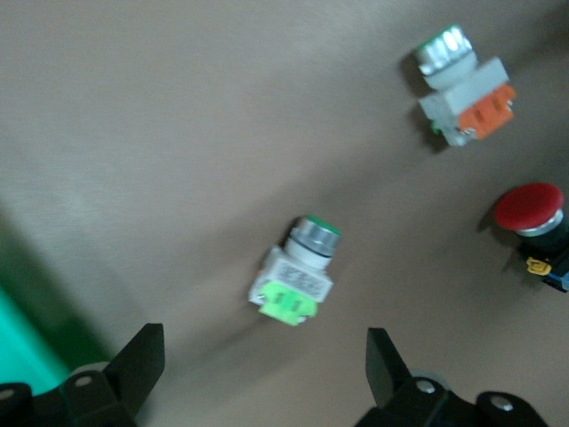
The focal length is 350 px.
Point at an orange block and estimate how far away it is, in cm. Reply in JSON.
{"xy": [491, 111], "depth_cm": 19.2}
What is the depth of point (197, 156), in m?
0.206
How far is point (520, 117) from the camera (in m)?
0.226
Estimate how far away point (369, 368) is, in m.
0.146
